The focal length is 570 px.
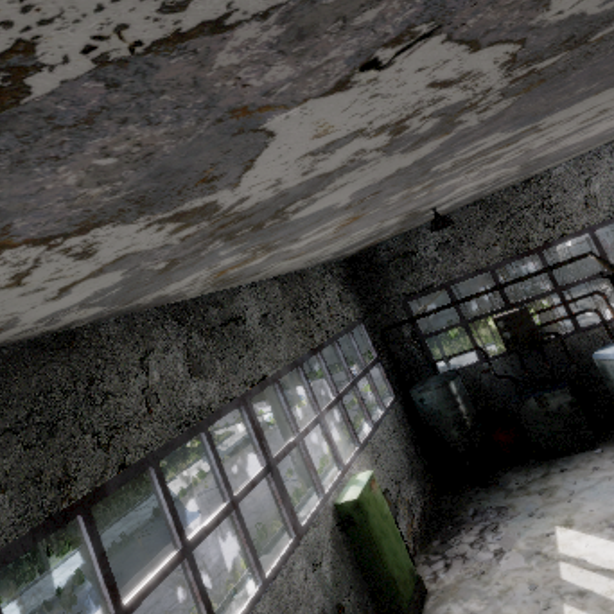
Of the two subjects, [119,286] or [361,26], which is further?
[119,286]

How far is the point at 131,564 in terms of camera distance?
21.3 meters

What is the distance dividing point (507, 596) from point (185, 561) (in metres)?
6.65

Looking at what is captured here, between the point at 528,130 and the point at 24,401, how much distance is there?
624cm

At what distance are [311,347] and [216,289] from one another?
382 cm

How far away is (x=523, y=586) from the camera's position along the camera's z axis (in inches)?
455

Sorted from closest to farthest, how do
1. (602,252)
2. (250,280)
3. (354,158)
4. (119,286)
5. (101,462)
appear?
1. (354,158)
2. (119,286)
3. (101,462)
4. (250,280)
5. (602,252)

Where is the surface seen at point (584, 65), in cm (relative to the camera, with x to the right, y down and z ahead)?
(202, -181, 434)

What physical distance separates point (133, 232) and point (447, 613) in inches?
419

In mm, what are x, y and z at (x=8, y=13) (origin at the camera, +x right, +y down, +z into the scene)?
(-645, -635, 1103)

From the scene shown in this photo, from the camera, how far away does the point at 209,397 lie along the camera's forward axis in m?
8.97

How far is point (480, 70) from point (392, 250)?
14678 mm

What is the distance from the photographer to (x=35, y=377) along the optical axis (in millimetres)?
6126

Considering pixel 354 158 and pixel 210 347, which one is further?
pixel 210 347

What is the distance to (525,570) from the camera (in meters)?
12.0

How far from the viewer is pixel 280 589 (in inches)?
352

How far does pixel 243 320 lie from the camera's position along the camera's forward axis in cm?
1083

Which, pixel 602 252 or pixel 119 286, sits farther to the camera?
pixel 602 252

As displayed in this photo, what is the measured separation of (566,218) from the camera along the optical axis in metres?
16.2

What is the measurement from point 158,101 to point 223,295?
875 centimetres

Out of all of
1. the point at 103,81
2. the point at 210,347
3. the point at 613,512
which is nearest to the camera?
the point at 103,81

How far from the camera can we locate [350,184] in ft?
16.8

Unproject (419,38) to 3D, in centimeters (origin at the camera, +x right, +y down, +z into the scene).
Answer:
(46, -112, 233)
